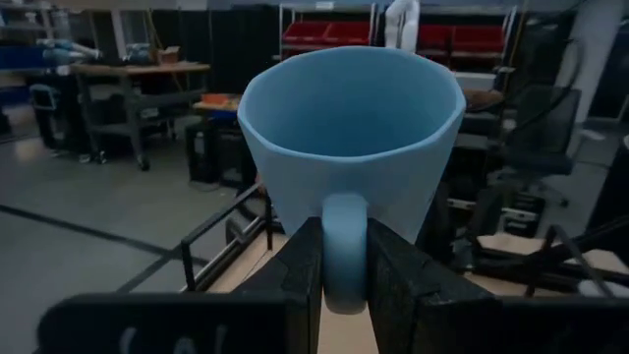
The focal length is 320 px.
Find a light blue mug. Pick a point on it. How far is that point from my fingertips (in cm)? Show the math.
Where the fingertips would meet: at (346, 236), depth ≈ 11.0 cm
Light blue mug: at (350, 112), depth ≈ 16.4 cm
Forward = object depth − fingertip depth = 16.4 − 11.0 = 5.4 cm
Right of the fingertips ≈ 0.7 cm
Down from the fingertips ≈ -5.4 cm
Distance = √(forward² + right² + down²) = √(5.4² + 0.7² + (-5.4)²) = 7.7 cm
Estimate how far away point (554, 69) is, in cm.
346.4
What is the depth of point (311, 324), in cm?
6.5
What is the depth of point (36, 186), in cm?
284.8
